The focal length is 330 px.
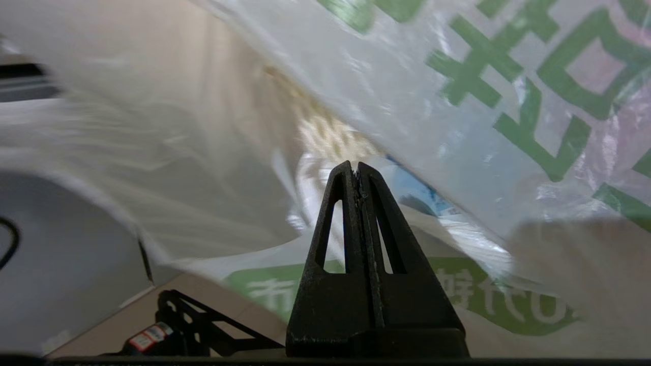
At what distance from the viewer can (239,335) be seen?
20.45 inches

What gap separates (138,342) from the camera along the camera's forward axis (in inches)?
20.47

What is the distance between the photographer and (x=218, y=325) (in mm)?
537

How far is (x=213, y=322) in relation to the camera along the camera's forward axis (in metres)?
0.541

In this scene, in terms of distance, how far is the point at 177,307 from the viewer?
575 millimetres
